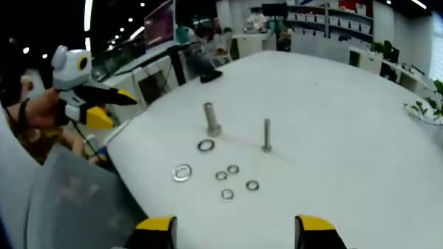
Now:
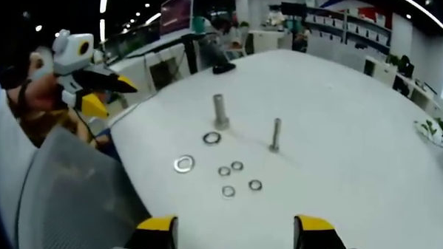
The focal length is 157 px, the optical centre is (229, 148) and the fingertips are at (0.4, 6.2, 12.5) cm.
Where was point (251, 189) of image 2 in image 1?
[249, 189]
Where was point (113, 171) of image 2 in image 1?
[114, 185]
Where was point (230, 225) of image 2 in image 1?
[231, 226]
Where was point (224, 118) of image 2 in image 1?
[216, 125]
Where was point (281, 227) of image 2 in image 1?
[281, 224]
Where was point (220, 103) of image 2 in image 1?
[211, 111]
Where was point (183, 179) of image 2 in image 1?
[181, 187]
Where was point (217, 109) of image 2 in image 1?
[208, 117]
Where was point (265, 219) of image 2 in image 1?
[265, 217]
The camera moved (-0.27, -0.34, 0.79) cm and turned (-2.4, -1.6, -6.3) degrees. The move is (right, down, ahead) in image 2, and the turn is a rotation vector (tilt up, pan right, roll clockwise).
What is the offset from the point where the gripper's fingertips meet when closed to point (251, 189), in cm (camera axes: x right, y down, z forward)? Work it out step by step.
Same point in image 1: (249, 189)
Lens distortion: small
Without the rotation = (249, 189) rotated by (2.4, 1.6, 6.3) degrees = (249, 184)
Disparity in y = 184 - 189 = -5 px, too small to triangulate
Depth: about 20.9 cm
Right of the camera = (x - centre x) * depth / focal length = (251 - 229) * 20.9 / 157 = 2.9 cm
Down from the camera = (y - centre y) * depth / focal length = (189 - 148) * 20.9 / 157 = 5.5 cm
Offset = (right, down, depth) - fingertips = (2.9, 5.5, 20.9) - (0.4, 6.2, 12.5) = (2.5, -0.7, 8.4) cm
If I closed now, would that point be between the fingertips? no
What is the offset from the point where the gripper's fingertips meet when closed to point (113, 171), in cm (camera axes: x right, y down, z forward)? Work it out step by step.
Same point in image 1: (114, 185)
Lens distortion: too large to triangulate
Depth: about 24.1 cm
Right of the camera: about -22.5 cm
Down from the camera: about 4.3 cm
Offset = (right, down, depth) - fingertips = (-22.5, 4.3, 24.1) - (0.4, 6.2, 12.5) = (-22.9, -1.9, 11.6) cm
If I closed now, would that point be between the fingertips? no
